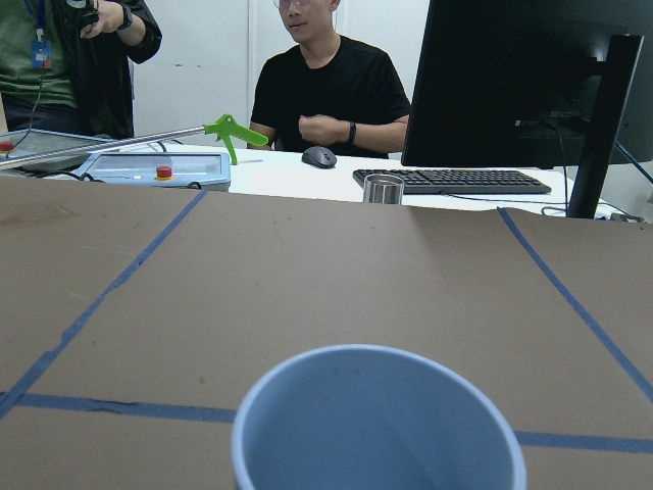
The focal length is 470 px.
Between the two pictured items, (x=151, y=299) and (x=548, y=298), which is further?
(x=548, y=298)

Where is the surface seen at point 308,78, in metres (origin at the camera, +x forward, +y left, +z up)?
(1.509, 0.061, 0.529)

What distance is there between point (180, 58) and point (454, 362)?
2.43 m

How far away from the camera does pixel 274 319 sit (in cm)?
36.8

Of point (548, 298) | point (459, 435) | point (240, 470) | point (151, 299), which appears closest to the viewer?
point (240, 470)

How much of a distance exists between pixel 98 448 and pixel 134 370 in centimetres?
6.3

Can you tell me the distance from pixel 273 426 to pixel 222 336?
7.80 inches

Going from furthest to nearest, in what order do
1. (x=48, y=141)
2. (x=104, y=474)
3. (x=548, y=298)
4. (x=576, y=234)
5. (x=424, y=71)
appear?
(x=48, y=141), (x=424, y=71), (x=576, y=234), (x=548, y=298), (x=104, y=474)

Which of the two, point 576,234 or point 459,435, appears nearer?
point 459,435

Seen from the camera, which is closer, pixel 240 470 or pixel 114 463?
pixel 240 470

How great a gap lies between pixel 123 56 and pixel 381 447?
181.5cm

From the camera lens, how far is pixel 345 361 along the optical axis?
16.2 cm

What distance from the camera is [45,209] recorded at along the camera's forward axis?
54.0 centimetres

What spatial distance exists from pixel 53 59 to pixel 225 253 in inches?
55.58

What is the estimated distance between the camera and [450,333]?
1.200ft

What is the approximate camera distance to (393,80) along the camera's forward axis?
149.8 cm

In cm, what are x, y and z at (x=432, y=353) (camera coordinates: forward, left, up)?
(33.9, -7.5, -7.9)

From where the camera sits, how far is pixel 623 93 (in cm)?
64.7

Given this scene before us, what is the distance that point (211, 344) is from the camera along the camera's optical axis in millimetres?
332

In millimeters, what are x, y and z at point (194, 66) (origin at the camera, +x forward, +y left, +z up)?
(2392, 676, 895)

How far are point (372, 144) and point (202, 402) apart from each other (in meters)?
1.25

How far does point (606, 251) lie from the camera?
0.54m

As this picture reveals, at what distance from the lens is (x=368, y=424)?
17.1cm
